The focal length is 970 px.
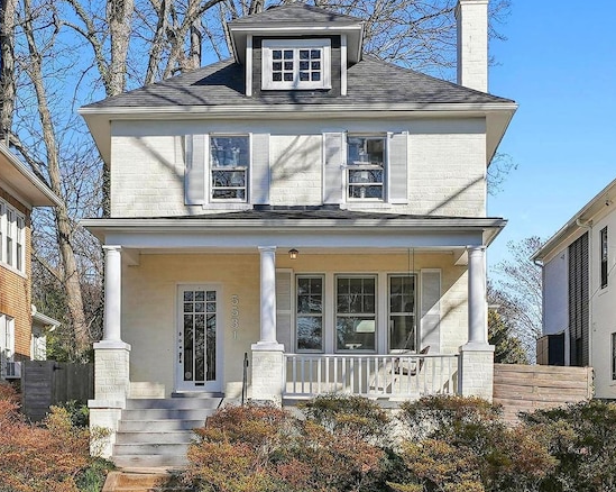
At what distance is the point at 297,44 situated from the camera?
1834 cm

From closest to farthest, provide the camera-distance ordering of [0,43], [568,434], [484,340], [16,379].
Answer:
[568,434]
[484,340]
[16,379]
[0,43]

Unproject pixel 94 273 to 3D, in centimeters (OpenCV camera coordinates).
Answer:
(-819, 106, 3710)

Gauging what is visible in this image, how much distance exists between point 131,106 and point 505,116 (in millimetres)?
6852

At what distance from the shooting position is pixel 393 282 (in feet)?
59.5

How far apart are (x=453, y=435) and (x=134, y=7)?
18.0 m

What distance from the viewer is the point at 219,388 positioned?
58.6 feet

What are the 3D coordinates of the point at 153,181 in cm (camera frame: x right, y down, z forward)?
(-287, -119, 1789)

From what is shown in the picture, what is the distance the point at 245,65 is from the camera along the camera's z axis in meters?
19.2

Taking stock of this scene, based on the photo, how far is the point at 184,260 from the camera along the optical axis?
18.0 m

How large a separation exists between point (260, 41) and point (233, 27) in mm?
571

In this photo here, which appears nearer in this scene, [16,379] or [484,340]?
[484,340]

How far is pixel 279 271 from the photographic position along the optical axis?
18.0 m

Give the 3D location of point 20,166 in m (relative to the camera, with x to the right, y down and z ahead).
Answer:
(-5.72, -1.57, 19.19)

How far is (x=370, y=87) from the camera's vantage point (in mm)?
18401

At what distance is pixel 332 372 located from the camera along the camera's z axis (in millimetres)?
17761

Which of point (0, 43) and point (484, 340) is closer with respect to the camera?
point (484, 340)

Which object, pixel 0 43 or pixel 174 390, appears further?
pixel 0 43

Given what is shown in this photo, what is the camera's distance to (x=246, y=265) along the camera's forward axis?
18.1 meters

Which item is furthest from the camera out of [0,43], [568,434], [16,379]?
[0,43]

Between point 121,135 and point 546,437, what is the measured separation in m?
9.81

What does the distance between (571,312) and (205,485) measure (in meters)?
17.1

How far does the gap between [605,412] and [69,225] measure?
16425 millimetres
